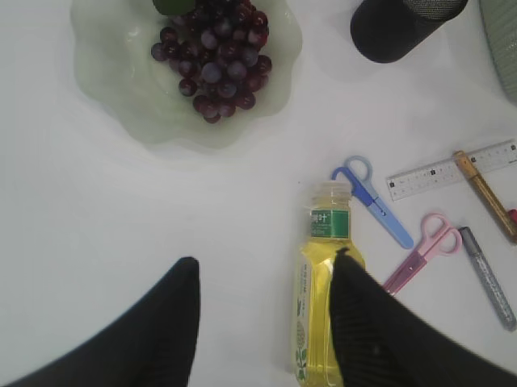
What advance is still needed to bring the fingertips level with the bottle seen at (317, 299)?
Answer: Looks like 214 mm.
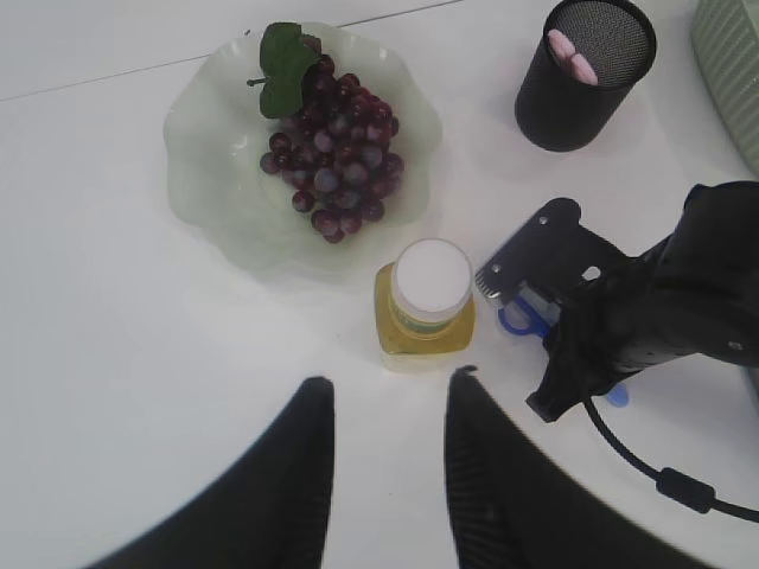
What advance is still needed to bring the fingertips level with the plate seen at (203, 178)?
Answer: Looks like 369 mm.
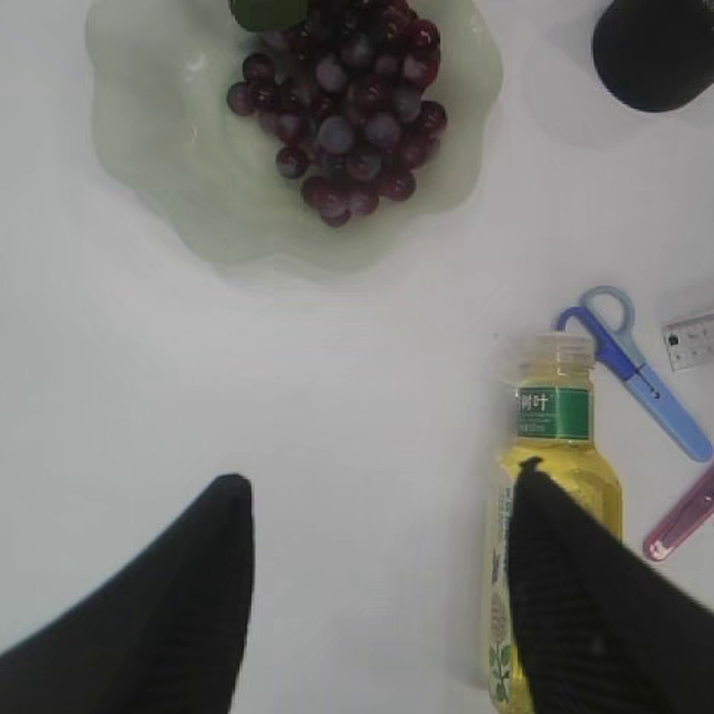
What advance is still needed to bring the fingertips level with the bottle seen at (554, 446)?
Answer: Looks like 243 mm.
